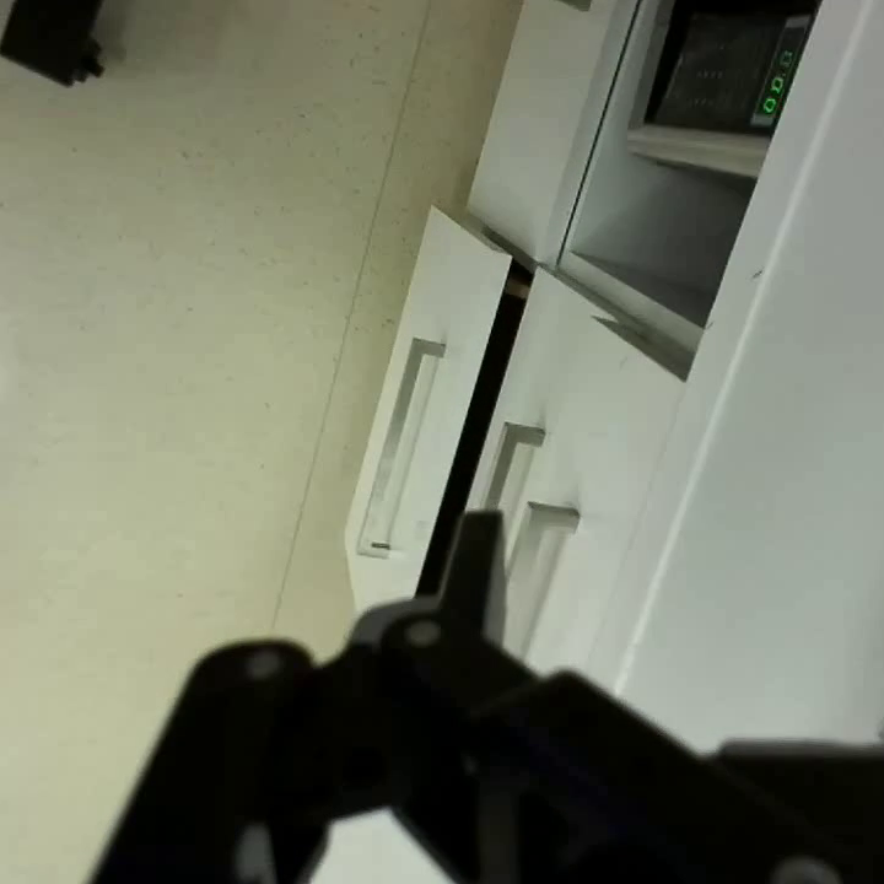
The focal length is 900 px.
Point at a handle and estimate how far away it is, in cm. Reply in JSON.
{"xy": [375, 544], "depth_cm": 97.9}
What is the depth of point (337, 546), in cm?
144.8
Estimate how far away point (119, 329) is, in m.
1.218
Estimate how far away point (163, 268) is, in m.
1.206
